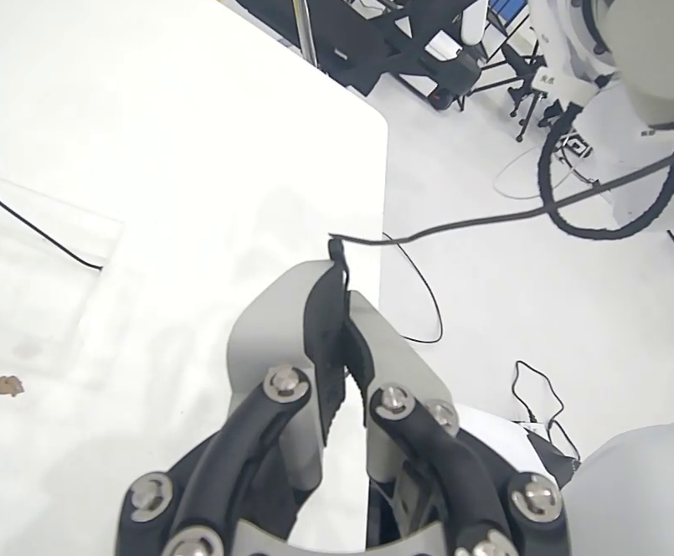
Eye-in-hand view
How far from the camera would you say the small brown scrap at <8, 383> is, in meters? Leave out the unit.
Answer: 0.215
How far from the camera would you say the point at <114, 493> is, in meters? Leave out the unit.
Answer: 0.210
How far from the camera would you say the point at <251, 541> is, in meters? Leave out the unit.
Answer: 0.060
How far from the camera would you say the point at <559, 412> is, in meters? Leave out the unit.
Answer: 1.677
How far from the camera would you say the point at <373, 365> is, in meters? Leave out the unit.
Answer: 0.102
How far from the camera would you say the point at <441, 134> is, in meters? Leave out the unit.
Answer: 2.552
